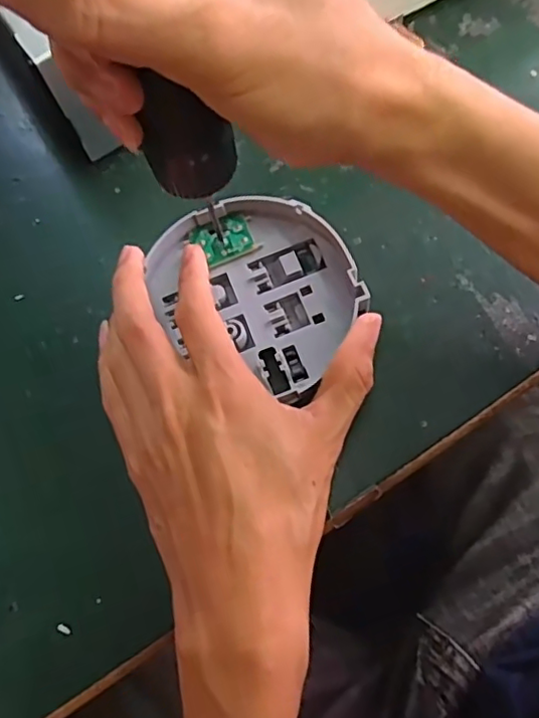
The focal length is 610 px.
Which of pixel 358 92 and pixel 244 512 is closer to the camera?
pixel 358 92

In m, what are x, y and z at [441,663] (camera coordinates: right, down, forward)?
(0.121, 0.212, 0.429)

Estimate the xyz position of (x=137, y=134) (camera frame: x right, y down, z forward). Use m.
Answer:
(-0.042, -0.071, 0.194)

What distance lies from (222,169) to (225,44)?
92 millimetres

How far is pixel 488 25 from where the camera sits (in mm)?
348

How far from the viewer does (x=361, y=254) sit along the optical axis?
317 mm

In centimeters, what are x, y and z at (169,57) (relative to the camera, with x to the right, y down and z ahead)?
(-2.3, -7.1, 14.3)

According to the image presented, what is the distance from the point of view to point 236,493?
0.780ft

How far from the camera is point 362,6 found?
167mm

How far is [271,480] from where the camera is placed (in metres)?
0.241

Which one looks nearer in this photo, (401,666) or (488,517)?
(401,666)

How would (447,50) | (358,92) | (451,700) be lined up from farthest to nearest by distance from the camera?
(451,700) → (447,50) → (358,92)

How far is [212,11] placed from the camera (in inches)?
5.56

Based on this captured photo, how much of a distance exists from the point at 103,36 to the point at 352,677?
0.447 metres

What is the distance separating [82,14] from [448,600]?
0.446 m

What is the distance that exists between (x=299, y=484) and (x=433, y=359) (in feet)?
0.362

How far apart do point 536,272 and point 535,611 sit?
32.0cm

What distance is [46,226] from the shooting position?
13.07 inches

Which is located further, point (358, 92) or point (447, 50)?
point (447, 50)

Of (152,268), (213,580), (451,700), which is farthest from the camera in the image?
(451,700)

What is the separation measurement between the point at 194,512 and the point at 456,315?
159 mm

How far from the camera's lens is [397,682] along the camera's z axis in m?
0.435

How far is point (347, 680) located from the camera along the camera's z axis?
1.473 ft
